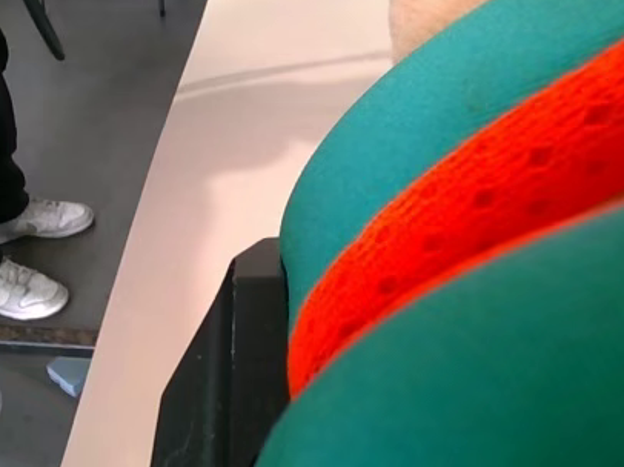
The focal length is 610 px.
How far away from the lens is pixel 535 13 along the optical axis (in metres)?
0.06

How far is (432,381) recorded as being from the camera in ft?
0.17

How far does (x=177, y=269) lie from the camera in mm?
346

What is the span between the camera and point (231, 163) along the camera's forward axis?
0.40m

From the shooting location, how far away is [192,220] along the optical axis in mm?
367

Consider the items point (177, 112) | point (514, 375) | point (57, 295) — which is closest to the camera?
point (514, 375)

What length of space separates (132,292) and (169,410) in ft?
0.94

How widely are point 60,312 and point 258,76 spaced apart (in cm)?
85.7

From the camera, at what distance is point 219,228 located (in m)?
0.36

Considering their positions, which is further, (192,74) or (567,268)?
(192,74)

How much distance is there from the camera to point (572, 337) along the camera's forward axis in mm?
51

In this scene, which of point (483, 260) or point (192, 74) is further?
point (192, 74)

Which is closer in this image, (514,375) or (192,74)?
(514,375)

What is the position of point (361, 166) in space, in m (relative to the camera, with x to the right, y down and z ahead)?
(0.005, -0.007, 0.068)

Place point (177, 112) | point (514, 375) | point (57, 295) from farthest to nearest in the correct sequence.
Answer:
point (57, 295) > point (177, 112) > point (514, 375)

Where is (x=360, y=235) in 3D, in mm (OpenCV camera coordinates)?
(5, 0, 64)

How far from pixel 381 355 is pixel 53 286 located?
1.22 meters

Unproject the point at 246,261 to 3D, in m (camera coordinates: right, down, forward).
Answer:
(-0.008, 0.004, 0.078)

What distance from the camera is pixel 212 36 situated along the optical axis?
0.52m

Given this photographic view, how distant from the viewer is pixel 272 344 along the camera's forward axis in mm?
67

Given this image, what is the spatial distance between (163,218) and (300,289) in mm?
311
